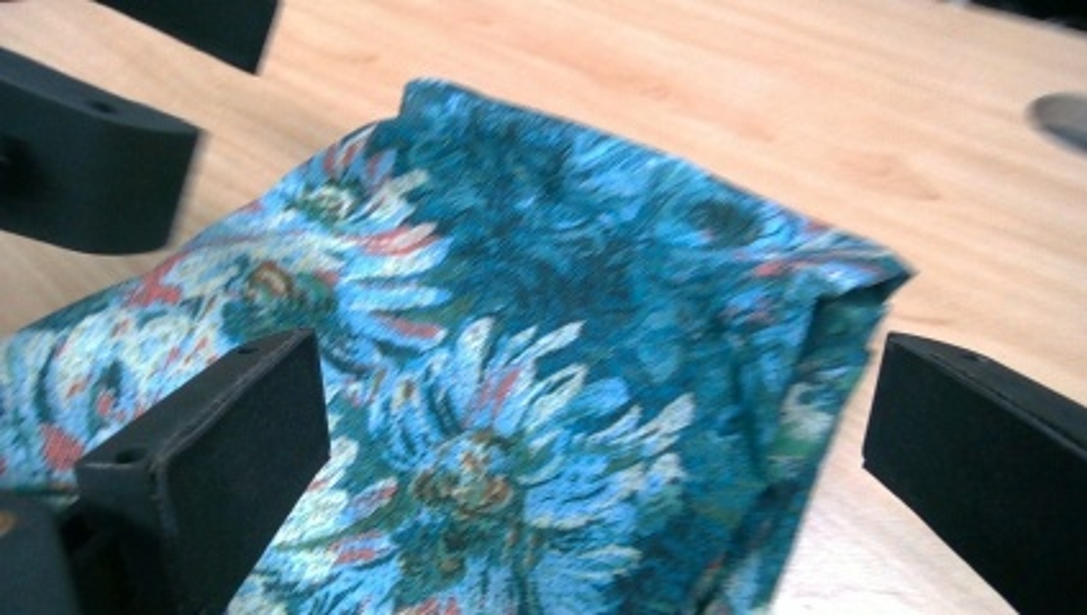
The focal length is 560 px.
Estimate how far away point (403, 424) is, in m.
0.155
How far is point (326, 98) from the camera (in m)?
0.261
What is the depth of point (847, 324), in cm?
15.5
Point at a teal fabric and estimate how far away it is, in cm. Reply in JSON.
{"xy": [593, 324], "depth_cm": 16.9}
